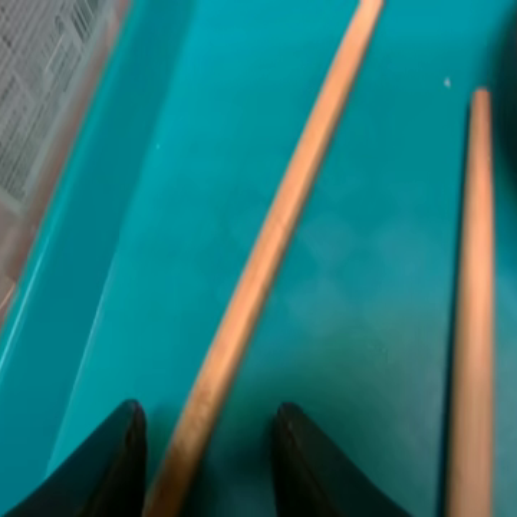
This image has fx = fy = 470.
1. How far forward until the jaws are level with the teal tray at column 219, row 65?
Around 91 millimetres
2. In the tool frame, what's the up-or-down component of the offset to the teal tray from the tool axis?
65 millimetres up
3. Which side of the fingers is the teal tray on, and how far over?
3 millimetres to the right
